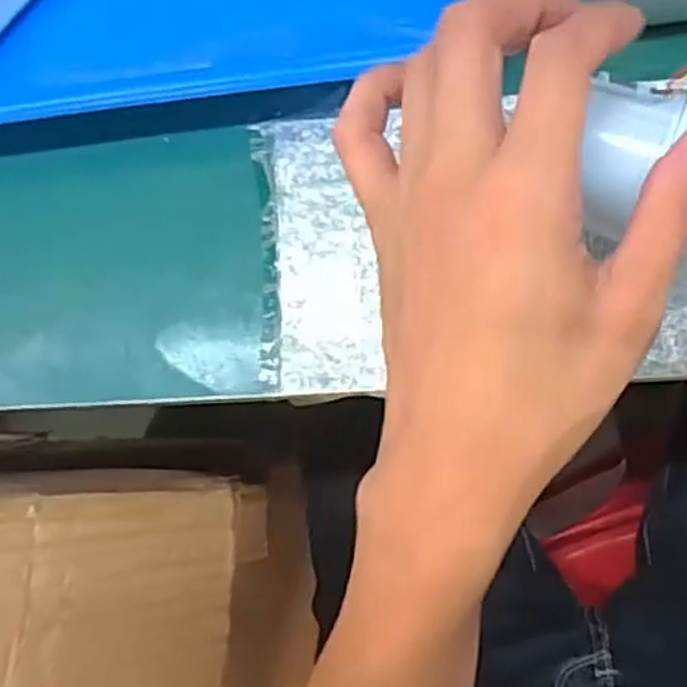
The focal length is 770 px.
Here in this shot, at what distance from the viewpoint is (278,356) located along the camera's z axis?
334 mm

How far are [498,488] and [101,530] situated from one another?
0.615 ft

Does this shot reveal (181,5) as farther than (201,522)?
Yes

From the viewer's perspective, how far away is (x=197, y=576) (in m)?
0.363

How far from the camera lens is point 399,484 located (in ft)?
0.769

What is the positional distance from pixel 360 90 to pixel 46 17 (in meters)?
0.212

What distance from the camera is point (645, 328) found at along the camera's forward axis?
207 mm

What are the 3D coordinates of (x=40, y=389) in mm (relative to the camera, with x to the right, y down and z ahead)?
(-123, 19, 367)

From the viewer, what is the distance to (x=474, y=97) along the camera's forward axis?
0.706 feet

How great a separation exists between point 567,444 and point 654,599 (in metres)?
0.335

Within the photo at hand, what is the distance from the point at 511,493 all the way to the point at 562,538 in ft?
1.367

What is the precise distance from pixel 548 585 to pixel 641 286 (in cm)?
36.4

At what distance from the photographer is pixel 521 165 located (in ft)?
0.654

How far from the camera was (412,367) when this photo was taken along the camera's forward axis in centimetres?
22.9

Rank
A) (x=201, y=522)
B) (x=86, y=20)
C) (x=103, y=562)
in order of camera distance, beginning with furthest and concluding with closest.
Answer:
(x=86, y=20) → (x=201, y=522) → (x=103, y=562)

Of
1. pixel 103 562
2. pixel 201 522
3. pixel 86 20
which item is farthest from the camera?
pixel 86 20

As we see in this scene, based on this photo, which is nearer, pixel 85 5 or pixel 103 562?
pixel 103 562

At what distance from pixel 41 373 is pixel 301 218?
0.437ft

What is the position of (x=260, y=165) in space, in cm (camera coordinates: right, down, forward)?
(-3.1, -7.7, 34.6)

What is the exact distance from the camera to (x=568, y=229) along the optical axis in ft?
0.657

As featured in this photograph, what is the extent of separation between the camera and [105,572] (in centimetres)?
33.6

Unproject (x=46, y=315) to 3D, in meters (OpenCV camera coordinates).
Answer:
(-0.125, -0.013, 0.379)
